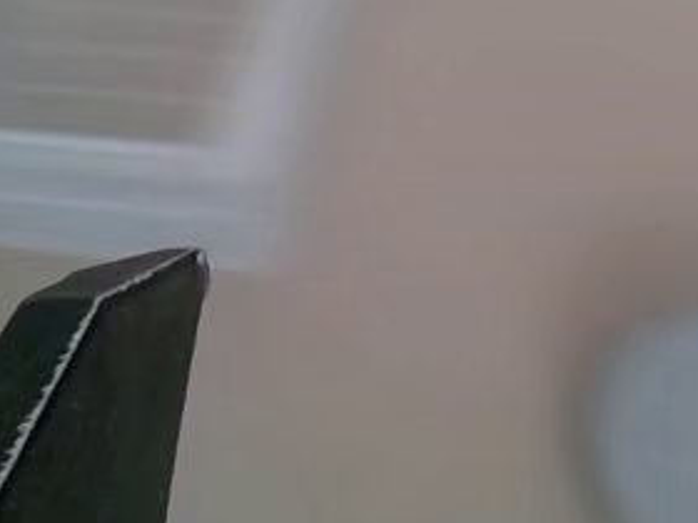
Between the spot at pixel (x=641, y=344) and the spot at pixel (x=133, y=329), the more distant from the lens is the spot at pixel (x=641, y=344).
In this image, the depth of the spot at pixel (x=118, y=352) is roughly 8.0 cm.
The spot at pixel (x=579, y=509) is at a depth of 16.9 cm.
